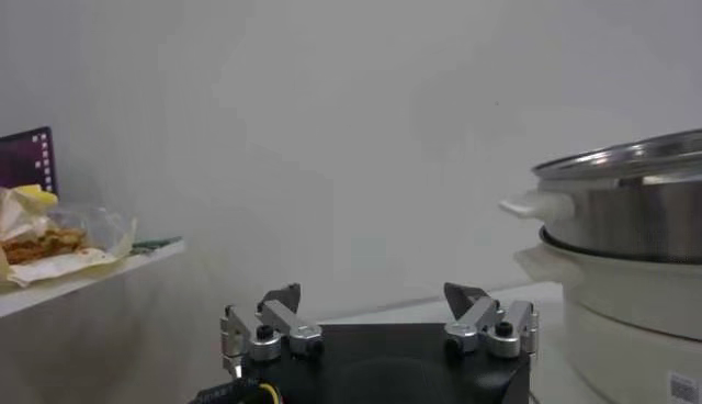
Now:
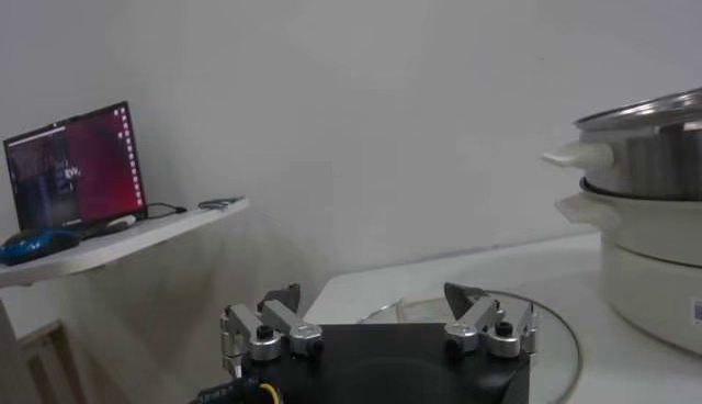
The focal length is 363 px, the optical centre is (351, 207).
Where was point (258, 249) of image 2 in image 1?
[196, 296]
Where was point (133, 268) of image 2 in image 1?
[45, 318]
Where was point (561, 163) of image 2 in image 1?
[518, 213]
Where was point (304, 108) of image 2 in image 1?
[252, 143]
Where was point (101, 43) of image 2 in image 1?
[25, 63]
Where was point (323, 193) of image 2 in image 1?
[270, 235]
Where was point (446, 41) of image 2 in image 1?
[402, 81]
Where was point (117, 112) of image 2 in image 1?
[37, 138]
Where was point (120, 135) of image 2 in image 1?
[37, 164]
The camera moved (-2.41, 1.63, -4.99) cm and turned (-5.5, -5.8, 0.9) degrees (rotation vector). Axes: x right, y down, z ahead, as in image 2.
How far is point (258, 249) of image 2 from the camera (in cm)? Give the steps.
Same point in image 1: (196, 296)
Lens distortion: small
Without the rotation = (196, 296) rotated by (5.5, 5.8, -0.9) degrees = (241, 259)
Parallax in x = 241 - 258 = -17 px
Pixels from centre = 241 - 351 = -110 px
Depth = (focal length × move right - pixels from centre × move ahead) / parallax = (363 × (-2.41) - (-110) × (-4.99)) / (-17) = (-874.83 - 548.9) / (-17) = -1423.73 / (-17) = 83.7 cm
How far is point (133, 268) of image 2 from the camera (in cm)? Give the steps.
Same point in image 1: (45, 318)
Lens distortion: small
Without the rotation = (45, 318) rotated by (5.5, 5.8, -0.9) degrees = (110, 278)
Parallax in x = 110 - 133 = -23 px
Pixels from centre = 110 - 351 = -241 px
Depth = (focal length × move right - pixels from centre × move ahead) / parallax = (363 × (-2.41) - (-241) × (-4.99)) / (-23) = (-874.83 - 1202.59) / (-23) = -2077.42 / (-23) = 90.3 cm
